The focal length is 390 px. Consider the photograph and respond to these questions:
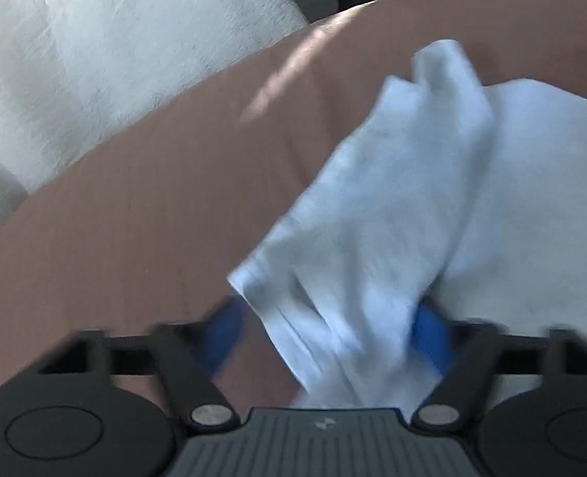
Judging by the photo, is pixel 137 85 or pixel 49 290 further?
pixel 137 85

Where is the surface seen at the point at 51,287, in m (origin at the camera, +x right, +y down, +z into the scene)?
(-0.197, 0.042, 0.268)

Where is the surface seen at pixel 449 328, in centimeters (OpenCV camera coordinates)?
(4.5, 2.7, 10.5)

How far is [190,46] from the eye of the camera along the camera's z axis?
482 millimetres

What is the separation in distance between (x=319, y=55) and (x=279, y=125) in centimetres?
8.8

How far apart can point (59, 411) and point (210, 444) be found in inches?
1.20

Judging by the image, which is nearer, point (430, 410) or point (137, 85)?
point (430, 410)

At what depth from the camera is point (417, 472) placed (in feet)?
0.157

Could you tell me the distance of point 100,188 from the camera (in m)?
0.314

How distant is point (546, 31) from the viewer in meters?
0.229

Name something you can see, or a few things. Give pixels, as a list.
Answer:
- pale blue-white garment (551, 214)

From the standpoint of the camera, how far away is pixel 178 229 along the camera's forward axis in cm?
24.5

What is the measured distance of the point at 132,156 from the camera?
32.1 cm

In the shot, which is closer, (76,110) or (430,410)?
(430,410)

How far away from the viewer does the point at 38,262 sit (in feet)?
0.969

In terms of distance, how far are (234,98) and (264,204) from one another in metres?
0.129

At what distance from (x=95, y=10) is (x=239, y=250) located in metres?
0.449

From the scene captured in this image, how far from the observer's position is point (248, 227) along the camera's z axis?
225 mm
